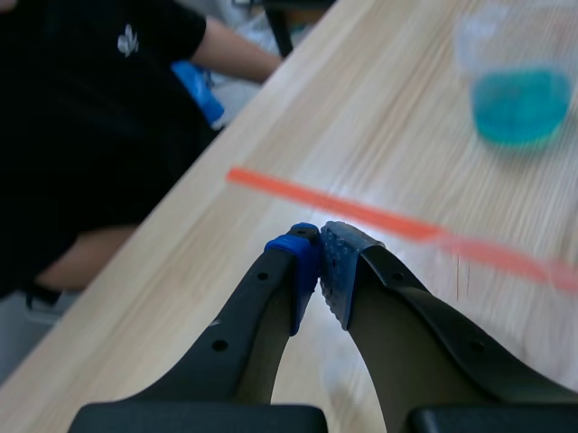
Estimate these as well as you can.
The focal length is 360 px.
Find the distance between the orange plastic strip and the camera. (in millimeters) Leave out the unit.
249
